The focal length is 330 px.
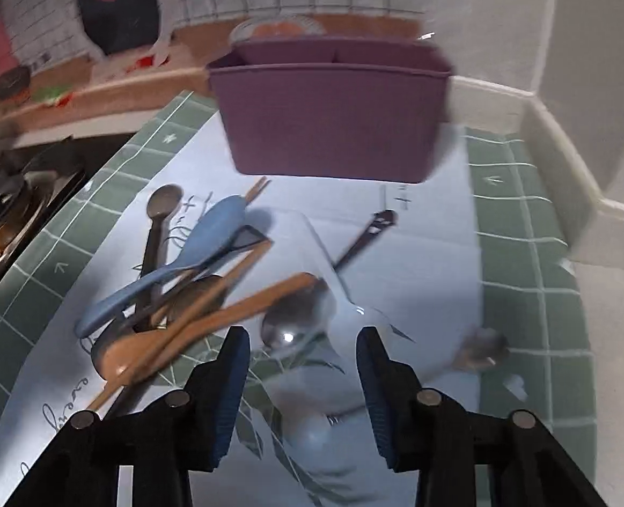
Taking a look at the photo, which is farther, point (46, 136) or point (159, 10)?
point (46, 136)

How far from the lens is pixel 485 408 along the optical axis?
152mm

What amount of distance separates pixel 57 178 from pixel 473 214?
452 millimetres

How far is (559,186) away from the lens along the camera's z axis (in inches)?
9.19

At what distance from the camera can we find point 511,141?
301 mm

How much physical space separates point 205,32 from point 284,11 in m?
0.107

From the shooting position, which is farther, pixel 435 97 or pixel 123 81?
pixel 123 81

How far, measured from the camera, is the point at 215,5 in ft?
0.980

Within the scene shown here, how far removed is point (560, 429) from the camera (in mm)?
129

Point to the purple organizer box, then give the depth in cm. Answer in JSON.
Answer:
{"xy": [332, 122], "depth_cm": 23.3}

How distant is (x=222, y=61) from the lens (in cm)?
23.5

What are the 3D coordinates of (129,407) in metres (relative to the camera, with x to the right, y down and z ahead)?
(-0.109, 0.093, 0.160)

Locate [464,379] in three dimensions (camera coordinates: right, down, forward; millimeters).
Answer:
(88, 72, 165)

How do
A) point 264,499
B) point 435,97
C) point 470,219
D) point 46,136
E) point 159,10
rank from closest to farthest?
point 264,499 < point 435,97 < point 470,219 < point 159,10 < point 46,136

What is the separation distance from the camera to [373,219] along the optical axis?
0.814 ft

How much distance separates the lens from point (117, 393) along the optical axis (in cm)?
16.5

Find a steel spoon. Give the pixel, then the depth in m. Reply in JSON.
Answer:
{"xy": [297, 323], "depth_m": 0.196}

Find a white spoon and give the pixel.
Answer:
(353, 324)

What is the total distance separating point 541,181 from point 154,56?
49.6cm

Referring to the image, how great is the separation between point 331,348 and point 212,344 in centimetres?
7.2
